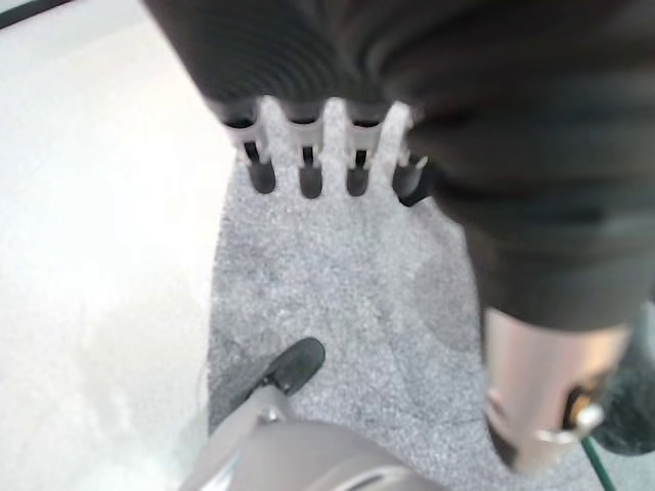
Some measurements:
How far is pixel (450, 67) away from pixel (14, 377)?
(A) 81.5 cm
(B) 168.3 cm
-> A
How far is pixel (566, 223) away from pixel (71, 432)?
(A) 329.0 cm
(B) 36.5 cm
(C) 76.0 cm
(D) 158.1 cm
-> C
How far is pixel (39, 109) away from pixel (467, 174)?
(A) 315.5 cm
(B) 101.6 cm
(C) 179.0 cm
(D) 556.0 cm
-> B
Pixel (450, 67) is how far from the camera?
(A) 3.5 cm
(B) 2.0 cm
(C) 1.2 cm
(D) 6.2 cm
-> D
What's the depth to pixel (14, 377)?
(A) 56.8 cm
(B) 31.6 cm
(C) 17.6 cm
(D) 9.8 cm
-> A
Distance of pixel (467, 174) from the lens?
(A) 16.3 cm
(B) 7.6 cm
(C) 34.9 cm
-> B
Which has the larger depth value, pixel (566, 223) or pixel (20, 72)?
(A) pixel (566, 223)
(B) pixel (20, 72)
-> B
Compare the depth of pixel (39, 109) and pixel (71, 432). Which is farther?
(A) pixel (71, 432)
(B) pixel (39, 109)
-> B
